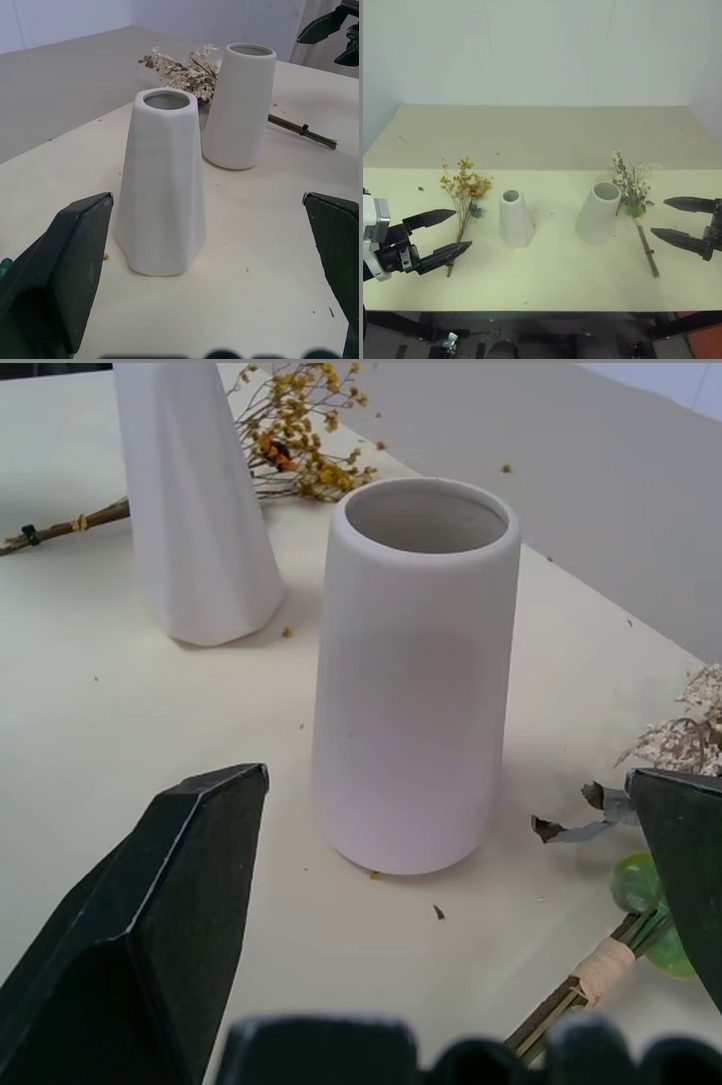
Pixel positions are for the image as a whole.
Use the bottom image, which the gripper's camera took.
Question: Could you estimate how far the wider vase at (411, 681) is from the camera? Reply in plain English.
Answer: The wider vase at (411, 681) is at a depth of 7.2 in.

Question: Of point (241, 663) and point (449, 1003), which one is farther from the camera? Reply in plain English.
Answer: For point (449, 1003) versus point (241, 663), the deeper object is point (241, 663).

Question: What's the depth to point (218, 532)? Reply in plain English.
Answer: From where the picture was taken, point (218, 532) is about 12.1 in away.

